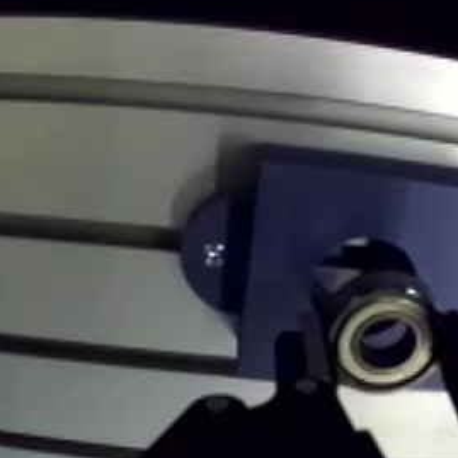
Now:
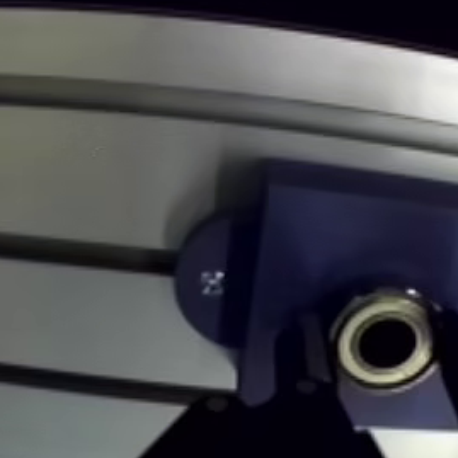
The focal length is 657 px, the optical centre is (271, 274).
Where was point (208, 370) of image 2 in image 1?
[211, 337]
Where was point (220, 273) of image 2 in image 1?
[220, 245]
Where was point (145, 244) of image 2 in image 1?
[154, 223]
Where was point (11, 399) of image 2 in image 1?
[32, 370]
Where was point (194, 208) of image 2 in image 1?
[198, 190]
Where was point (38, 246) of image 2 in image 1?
[59, 227]
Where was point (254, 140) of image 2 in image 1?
[249, 129]
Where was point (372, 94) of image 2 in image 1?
[350, 87]
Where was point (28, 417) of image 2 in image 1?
[47, 388]
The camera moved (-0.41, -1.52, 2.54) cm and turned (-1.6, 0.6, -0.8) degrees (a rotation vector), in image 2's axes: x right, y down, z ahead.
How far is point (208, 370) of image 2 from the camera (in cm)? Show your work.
Match in image 1: (211, 337)
Lens distortion: small
Corrected for the turn = (211, 337) rotated by (1.6, -0.6, 0.8) degrees = (203, 318)
Parallax in y = 318 − 370 = -52 px
Pixels from centre = 318 − 274 = 44 px
Depth = (focal length × move down − pixels from centre × move ahead) / parallax = (657 × (-1.52) − 44 × 2.54) / (-52) = (-998.64 − 111.76) / (-52) = -1110.4 / (-52) = 21.4 cm
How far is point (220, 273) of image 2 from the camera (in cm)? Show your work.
Match in image 1: (220, 245)
Lens distortion: small
Corrected for the turn = (220, 245) rotated by (1.6, -0.6, 0.8) degrees = (214, 226)
Parallax in y = 226 − 273 = -47 px
Pixels from centre = 226 − 274 = -48 px
Depth = (focal length × move down − pixels from centre × move ahead) / parallax = (657 × (-1.52) − (-48) × 2.54) / (-47) = (-998.64 − (-121.92)) / (-47) = -876.72 / (-47) = 18.7 cm
